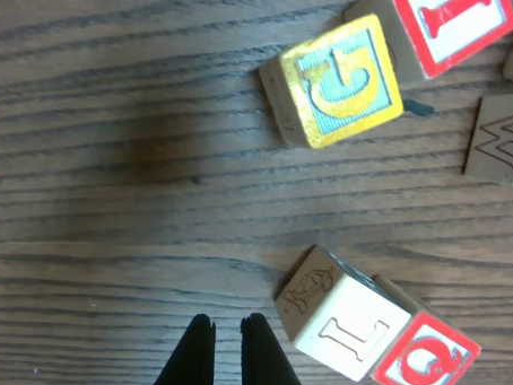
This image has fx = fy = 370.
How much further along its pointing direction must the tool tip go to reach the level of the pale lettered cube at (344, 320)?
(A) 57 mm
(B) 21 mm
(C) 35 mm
B
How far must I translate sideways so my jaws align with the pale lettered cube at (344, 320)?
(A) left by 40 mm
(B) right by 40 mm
B
